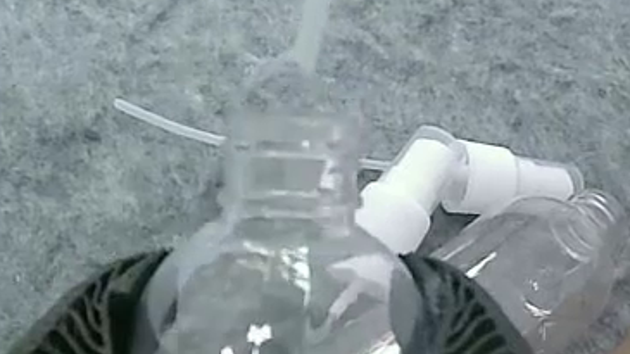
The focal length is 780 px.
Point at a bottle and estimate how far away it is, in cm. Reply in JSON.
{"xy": [541, 256], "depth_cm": 25.7}
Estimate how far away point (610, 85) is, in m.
0.31
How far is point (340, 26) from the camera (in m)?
0.28
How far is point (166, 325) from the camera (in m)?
0.11
